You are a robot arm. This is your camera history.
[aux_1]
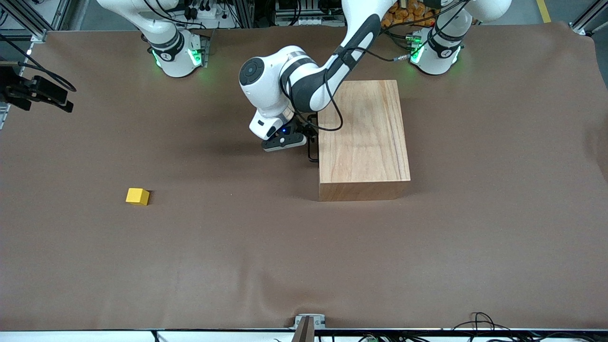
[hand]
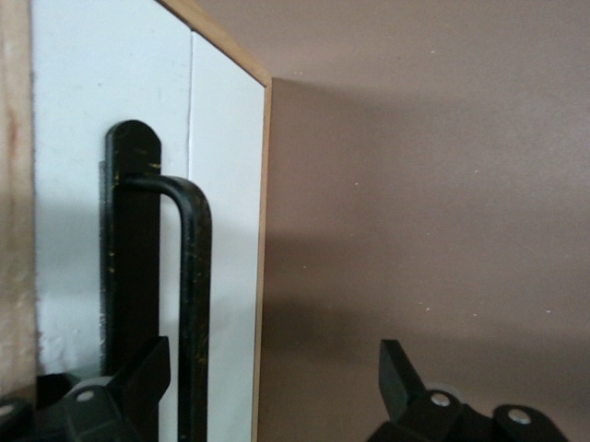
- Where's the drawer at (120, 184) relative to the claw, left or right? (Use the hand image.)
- That's left.
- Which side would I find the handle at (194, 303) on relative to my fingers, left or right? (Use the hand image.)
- From what I can see, left.
